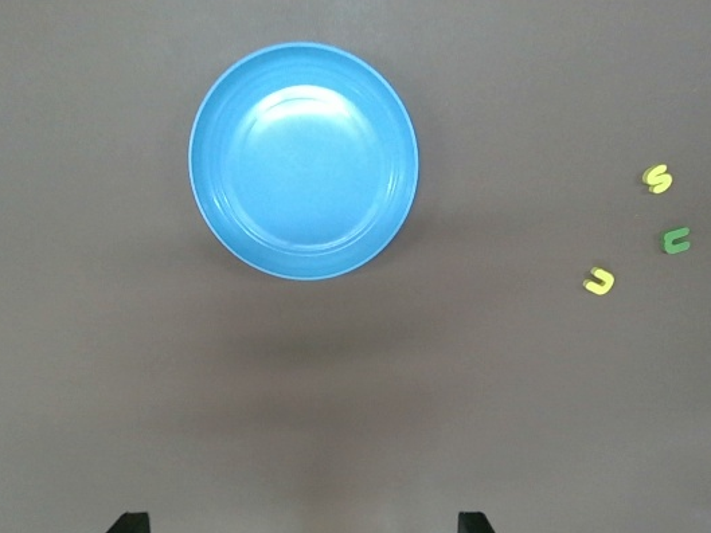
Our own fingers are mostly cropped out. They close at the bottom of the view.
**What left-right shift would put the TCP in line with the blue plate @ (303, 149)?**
2.2 centimetres left.

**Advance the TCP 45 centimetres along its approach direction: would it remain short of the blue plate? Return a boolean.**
False

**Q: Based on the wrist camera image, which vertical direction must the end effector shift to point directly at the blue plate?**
Up.

